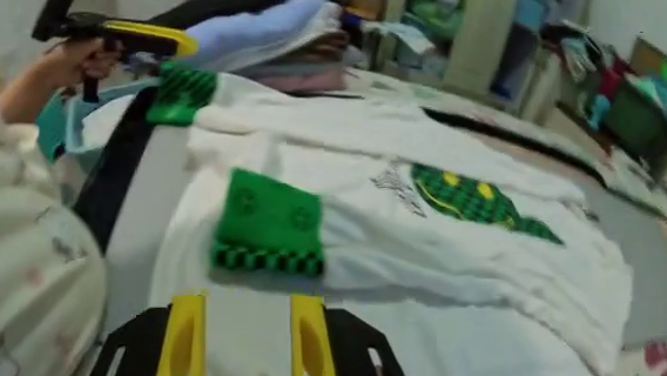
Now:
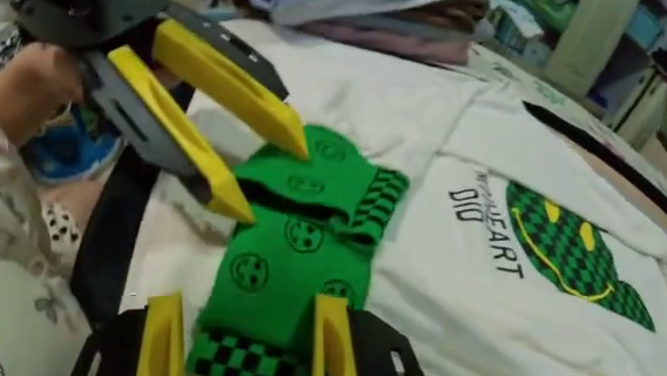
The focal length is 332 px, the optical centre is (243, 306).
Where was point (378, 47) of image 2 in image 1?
[290, 87]
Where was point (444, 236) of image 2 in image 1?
[370, 207]
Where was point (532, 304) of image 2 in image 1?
[446, 236]
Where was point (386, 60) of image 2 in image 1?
[300, 96]
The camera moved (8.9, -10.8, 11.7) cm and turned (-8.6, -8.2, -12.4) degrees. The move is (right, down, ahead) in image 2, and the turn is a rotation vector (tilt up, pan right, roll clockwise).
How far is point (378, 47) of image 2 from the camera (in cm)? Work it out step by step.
In image 1: (290, 87)
Lens distortion: too large to triangulate
Depth by eye ≈ 67.8 cm
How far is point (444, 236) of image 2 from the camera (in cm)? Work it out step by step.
In image 1: (370, 207)
Lens distortion: too large to triangulate
Depth by eye ≈ 37.6 cm
